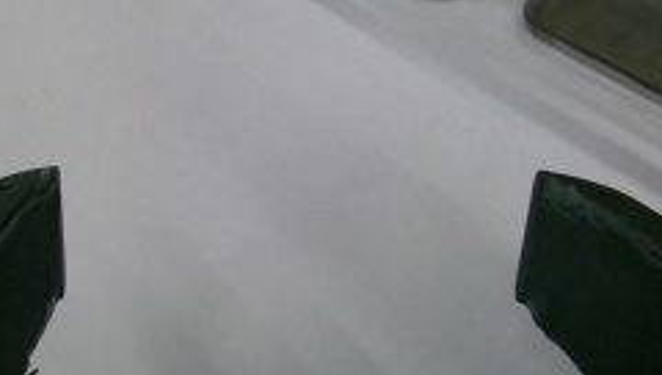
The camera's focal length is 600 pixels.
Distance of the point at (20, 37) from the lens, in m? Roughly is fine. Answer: Approximately 0.21 m.
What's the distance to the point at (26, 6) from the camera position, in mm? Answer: Approximately 218 mm.
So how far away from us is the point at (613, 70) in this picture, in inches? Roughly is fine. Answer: Approximately 8 in.
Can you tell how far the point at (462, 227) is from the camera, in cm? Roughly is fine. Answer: Approximately 16 cm.
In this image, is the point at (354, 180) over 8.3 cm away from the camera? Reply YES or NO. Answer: YES.
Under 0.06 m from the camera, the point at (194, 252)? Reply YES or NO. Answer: NO.
